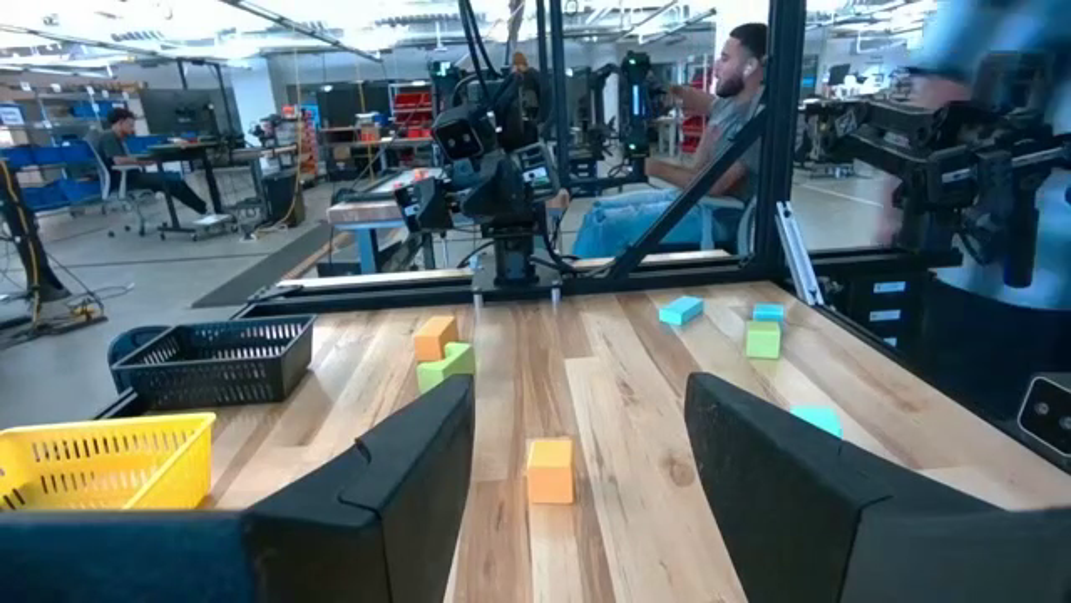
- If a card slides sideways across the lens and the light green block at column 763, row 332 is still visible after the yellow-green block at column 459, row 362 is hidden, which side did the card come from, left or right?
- left
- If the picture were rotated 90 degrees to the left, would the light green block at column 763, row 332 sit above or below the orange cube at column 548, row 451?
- above
